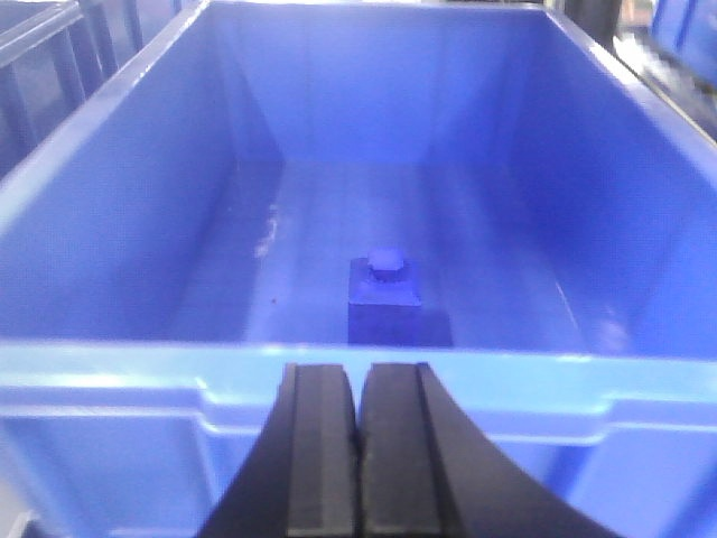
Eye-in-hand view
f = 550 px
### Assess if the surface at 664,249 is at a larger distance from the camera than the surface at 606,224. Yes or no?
no

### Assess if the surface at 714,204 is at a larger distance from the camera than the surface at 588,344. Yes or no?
no

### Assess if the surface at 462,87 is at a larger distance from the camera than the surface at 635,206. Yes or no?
yes

